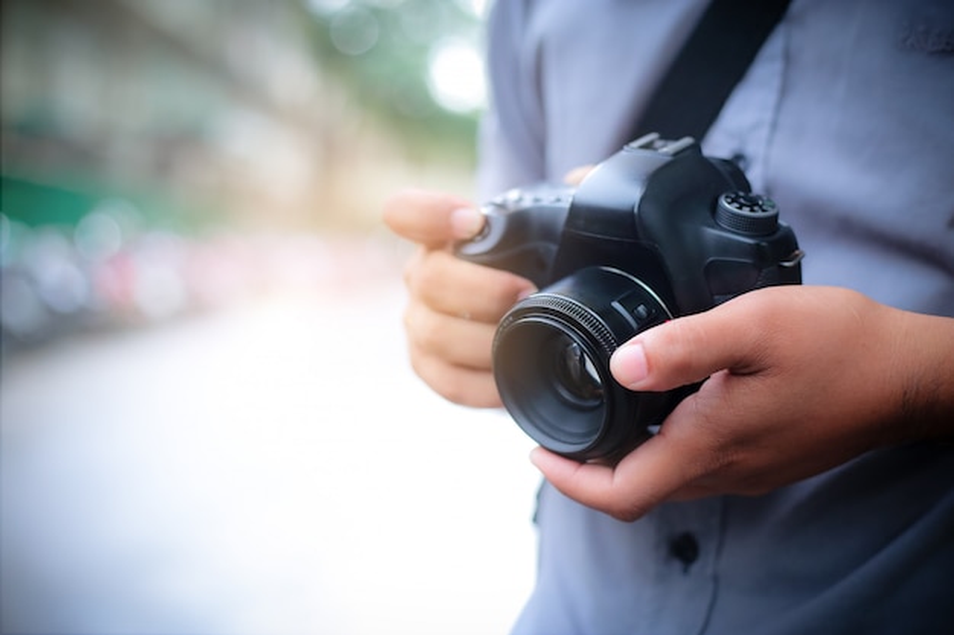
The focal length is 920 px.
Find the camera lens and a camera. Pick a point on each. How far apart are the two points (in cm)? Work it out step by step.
Camera lens: at (578, 364), depth ≈ 39.1 cm
Camera: at (621, 283), depth ≈ 36.7 cm
Gap across the image ≈ 3.6 cm
Depth gap = 39.1 - 36.7 = 2.4 cm
Distance = sqrt(gap across the image^2 + depth gap^2) = sqrt(3.6^2 + 2.4^2) = 4.3 cm
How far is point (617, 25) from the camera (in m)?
0.402
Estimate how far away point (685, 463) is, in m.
0.320
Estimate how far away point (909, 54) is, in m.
0.343
